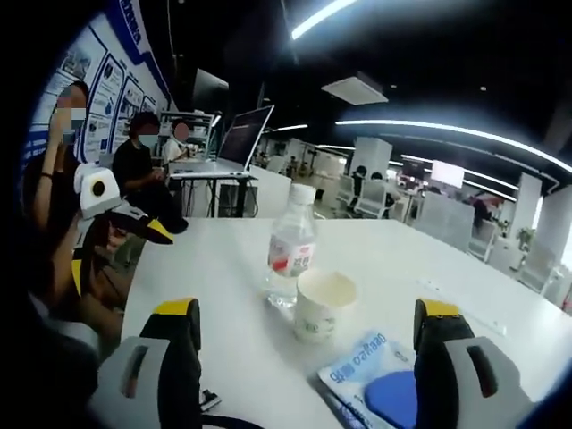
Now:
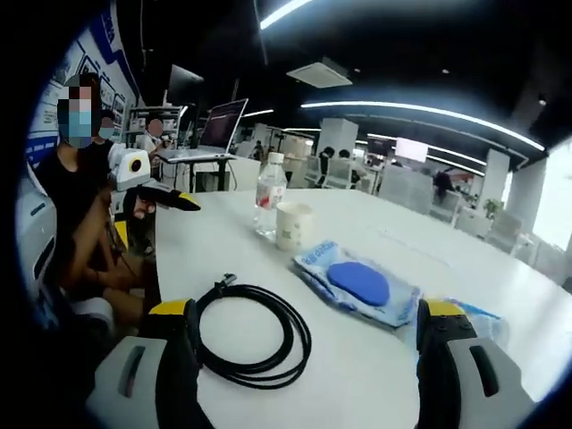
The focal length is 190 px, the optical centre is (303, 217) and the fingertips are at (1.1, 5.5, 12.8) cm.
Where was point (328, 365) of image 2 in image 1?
out of view
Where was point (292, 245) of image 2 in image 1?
[318, 338]
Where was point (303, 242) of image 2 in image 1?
[335, 335]
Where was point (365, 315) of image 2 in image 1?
out of view
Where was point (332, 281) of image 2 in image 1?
[372, 408]
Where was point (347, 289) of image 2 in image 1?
[390, 420]
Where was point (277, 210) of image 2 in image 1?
[298, 289]
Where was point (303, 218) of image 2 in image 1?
[339, 310]
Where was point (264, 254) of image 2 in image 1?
[275, 343]
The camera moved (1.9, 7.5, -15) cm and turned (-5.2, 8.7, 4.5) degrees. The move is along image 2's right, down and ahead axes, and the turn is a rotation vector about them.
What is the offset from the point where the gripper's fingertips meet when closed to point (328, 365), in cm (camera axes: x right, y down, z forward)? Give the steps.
In image 1: out of view, so can't triangulate
Estimated depth ≈ 15.2 cm
Right of the camera ≈ 2.6 cm
Down from the camera ≈ 15.4 cm
Offset = (right, down, depth) - fingertips = (2.6, 15.4, 15.2) - (1.1, 5.5, 12.8) = (1.5, 9.9, 2.4) cm
If I closed now, would that point be between the fingertips? no
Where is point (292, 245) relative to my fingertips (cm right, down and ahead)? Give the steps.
In image 1: (318, 338)
Lens distortion: too large to triangulate
Estimated depth ≈ 35.9 cm
Right of the camera = (x - centre x) · depth / focal length = (292 - 303) · 35.9 / 190 = -2.1 cm
Down from the camera = (y - centre y) · depth / focal length = (245 - 217) · 35.9 / 190 = 5.3 cm
Offset = (right, down, depth) - fingertips = (-2.1, 5.3, 35.9) - (1.1, 5.5, 12.8) = (-3.2, -0.2, 23.1) cm
If I closed now, would that point be between the fingertips? no
